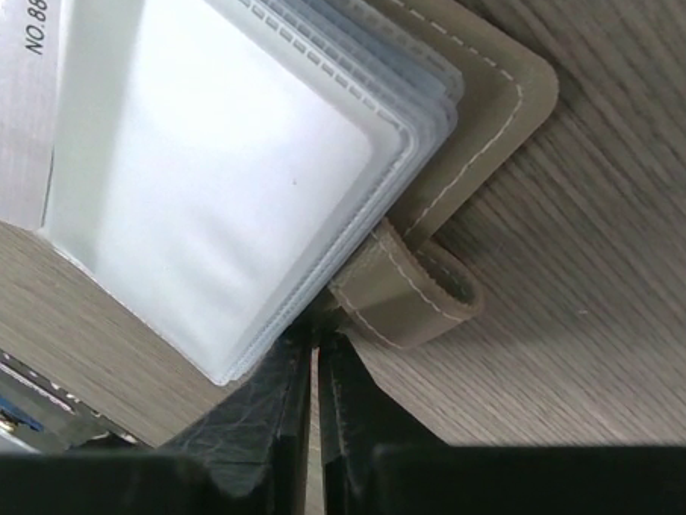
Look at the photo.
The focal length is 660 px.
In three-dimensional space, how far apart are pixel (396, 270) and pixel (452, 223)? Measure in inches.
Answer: 0.6 inches.
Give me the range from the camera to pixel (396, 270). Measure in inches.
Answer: 4.1 inches.
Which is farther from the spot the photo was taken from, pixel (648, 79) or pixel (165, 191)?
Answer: Pixel (165, 191).
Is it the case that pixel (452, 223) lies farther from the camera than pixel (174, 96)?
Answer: Yes.
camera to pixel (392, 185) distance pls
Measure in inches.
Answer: 3.4 inches.
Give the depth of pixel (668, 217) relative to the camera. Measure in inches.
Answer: 3.8 inches.
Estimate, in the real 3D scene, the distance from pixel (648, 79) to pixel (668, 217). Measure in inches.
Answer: 0.9 inches.
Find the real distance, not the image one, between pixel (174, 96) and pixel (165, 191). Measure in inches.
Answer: 0.8 inches.
